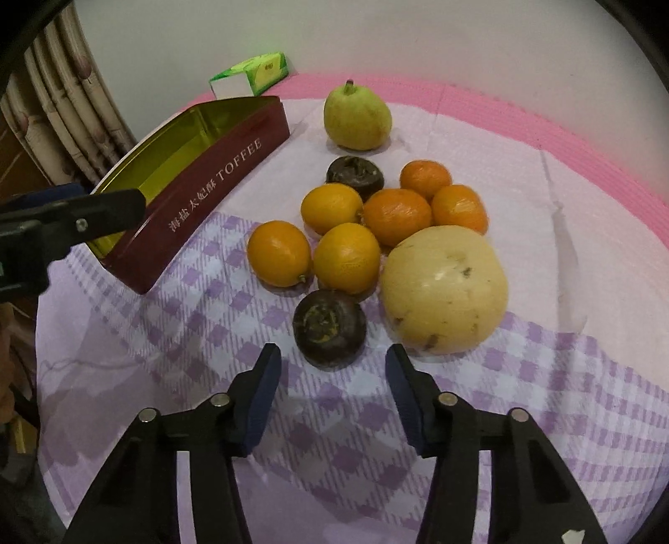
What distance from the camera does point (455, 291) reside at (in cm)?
9.6

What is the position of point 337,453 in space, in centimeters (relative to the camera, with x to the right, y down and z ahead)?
(0.2, 8.5, 10.9)

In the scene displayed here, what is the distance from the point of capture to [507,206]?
0.171 meters

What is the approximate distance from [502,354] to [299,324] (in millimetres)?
116

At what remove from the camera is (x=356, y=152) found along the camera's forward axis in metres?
0.218

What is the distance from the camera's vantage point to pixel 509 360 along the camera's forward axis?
11.8 cm

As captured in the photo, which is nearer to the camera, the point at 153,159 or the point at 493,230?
the point at 493,230

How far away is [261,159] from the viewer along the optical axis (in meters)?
0.231

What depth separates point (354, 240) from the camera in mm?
131

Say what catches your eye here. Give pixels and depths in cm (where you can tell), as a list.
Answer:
- large pale yellow melon (445, 289): 9.7 cm
- green pear (358, 119): 18.3 cm
- curtain (71, 105)

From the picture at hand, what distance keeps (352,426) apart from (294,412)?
0.101 ft

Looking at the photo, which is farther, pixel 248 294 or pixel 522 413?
pixel 248 294

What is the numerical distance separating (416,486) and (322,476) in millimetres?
49

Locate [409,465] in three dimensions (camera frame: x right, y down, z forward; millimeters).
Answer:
(38, 90, 102)

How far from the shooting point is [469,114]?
25.3 cm

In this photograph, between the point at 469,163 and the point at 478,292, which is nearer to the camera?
the point at 478,292

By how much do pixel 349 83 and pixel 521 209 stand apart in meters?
0.182

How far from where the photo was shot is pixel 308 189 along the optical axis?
198 millimetres
